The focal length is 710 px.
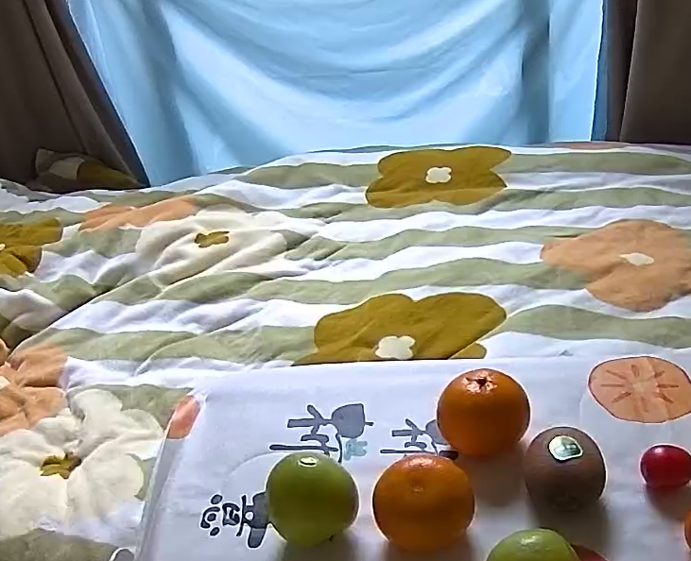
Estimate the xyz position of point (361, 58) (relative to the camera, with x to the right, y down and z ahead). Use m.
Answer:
(0.026, -0.559, 1.706)

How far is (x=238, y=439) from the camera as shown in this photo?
1.643 feet

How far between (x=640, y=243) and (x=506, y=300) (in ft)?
0.947

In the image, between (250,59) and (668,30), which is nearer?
(668,30)

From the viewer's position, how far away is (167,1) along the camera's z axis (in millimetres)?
1658

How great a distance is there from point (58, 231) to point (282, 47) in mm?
725

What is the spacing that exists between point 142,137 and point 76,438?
115.0 cm

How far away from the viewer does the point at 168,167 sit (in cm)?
186.0

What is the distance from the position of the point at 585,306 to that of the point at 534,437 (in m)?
0.546

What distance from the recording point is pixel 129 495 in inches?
28.39

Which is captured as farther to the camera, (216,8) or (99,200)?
(216,8)

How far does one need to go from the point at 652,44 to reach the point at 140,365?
1270mm

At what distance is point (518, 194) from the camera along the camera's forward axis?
1259mm

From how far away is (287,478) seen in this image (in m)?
0.391

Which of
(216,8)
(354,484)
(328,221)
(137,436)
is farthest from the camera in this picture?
(216,8)

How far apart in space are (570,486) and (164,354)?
732 millimetres

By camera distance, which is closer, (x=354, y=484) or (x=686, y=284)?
(x=354, y=484)

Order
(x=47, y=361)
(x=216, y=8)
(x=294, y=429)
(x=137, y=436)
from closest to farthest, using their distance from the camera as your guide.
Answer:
1. (x=294, y=429)
2. (x=137, y=436)
3. (x=47, y=361)
4. (x=216, y=8)

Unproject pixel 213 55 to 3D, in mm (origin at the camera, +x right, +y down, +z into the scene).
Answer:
(-344, -581, 1718)

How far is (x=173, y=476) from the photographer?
0.471 meters

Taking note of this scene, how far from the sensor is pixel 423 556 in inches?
15.13

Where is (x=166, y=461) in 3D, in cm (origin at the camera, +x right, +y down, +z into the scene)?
(-12.9, 12.3, 48.0)

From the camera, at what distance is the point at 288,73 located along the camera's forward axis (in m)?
1.729
